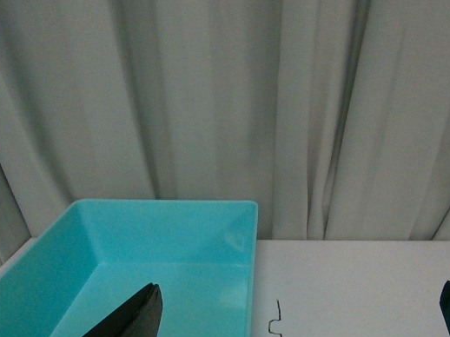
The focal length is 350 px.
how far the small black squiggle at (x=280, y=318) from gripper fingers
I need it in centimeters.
34.2 centimeters
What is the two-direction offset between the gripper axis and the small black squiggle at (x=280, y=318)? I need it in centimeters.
1.1 centimeters to the right; 25.5 centimeters down
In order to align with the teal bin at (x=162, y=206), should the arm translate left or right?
left
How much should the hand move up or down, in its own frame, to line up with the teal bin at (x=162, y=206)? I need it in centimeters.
14.9 centimeters down
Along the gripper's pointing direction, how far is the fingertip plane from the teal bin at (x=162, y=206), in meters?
0.319 meters
